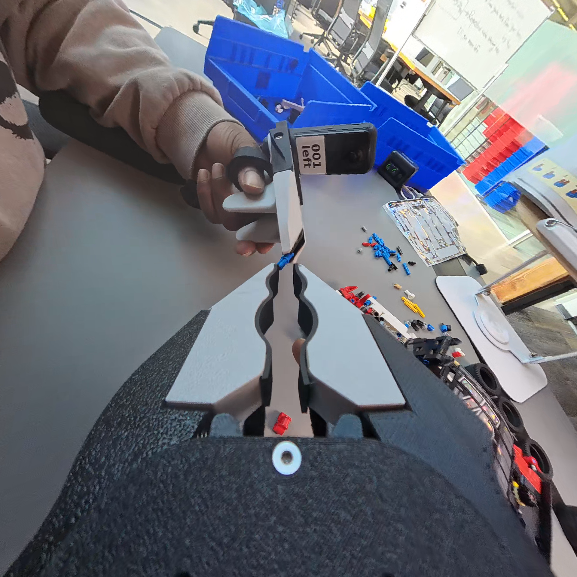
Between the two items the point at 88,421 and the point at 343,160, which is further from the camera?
the point at 343,160

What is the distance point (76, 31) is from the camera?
22.8 cm

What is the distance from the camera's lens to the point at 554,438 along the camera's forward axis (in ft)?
1.165

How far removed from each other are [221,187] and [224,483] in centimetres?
22.6

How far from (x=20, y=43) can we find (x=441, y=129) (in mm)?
4834

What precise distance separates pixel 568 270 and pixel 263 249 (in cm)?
42.3

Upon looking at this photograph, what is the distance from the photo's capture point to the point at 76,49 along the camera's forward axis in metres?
0.231

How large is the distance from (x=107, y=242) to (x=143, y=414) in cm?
22.0

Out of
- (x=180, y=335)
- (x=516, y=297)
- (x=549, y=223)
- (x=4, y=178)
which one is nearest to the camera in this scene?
(x=180, y=335)

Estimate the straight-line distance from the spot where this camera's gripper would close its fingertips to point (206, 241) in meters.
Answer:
0.155

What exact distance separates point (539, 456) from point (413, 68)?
11.346 feet

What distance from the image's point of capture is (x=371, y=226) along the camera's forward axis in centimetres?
45.6

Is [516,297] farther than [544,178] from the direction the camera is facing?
Yes

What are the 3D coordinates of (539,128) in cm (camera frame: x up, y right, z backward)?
(227.3, 357.1, -343.9)

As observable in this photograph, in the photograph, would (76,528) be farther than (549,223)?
No

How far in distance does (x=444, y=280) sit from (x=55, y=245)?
1.811 ft

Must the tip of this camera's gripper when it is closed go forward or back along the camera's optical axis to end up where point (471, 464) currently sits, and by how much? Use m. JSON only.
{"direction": "back", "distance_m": 0.101}

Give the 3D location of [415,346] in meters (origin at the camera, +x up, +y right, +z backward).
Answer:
(-0.056, 0.123, -0.234)

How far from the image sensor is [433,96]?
10.665 feet

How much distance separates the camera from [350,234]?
0.410 meters

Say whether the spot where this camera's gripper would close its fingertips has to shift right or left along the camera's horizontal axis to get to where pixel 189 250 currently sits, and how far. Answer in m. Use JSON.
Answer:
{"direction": "left", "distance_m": 0.104}

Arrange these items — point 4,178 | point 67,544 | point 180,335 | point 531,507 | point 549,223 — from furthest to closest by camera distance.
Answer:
point 549,223 > point 531,507 > point 4,178 > point 180,335 > point 67,544

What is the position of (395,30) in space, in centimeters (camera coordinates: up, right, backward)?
(341.2, 141.5, -319.8)

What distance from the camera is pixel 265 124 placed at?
0.404 m

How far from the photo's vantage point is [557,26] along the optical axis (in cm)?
328.4

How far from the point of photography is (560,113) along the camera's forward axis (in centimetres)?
323.7

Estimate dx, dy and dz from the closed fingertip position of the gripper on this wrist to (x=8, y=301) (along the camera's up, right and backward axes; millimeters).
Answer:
(-24, -196, -16)
